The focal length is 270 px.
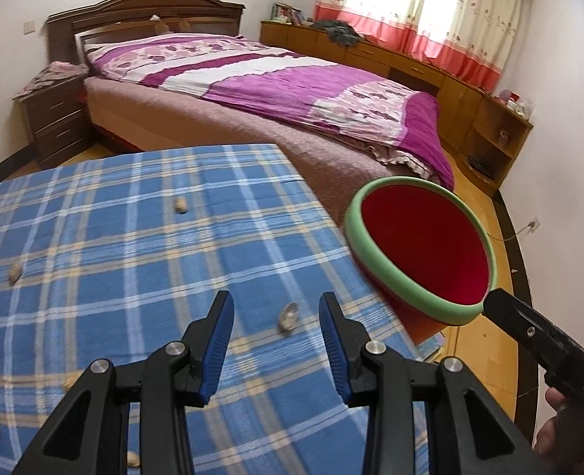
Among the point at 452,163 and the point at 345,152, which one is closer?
the point at 345,152

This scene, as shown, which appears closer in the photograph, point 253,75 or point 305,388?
point 305,388

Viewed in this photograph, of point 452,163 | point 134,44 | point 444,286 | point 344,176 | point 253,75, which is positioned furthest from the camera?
point 452,163

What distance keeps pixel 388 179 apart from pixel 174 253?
31.7 cm

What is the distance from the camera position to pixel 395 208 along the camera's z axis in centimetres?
41.6

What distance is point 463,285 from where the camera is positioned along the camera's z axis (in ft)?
1.18

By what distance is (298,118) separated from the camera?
75.6cm

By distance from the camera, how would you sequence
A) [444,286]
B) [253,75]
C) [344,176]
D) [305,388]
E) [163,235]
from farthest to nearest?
[253,75], [344,176], [444,286], [163,235], [305,388]

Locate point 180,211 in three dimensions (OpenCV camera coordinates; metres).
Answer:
(-0.133, -0.030, 0.294)

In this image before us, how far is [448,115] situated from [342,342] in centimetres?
295.7

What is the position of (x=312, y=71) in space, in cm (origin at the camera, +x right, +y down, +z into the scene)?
(13.2, -97.5, 133.8)

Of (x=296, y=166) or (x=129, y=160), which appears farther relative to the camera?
(x=296, y=166)

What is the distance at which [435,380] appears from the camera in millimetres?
66

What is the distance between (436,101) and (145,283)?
2.32m

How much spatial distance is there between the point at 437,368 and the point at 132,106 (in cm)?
131.3

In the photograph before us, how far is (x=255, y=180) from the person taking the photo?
0.37 m

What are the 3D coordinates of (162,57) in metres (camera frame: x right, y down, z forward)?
(-0.815, -1.147, 1.241)

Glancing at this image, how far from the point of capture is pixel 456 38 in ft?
6.26

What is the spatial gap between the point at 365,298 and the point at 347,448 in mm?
150

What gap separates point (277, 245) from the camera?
0.29m

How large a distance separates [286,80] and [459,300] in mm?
1178

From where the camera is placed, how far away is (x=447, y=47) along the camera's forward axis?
6.711 ft

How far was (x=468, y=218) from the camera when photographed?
364mm
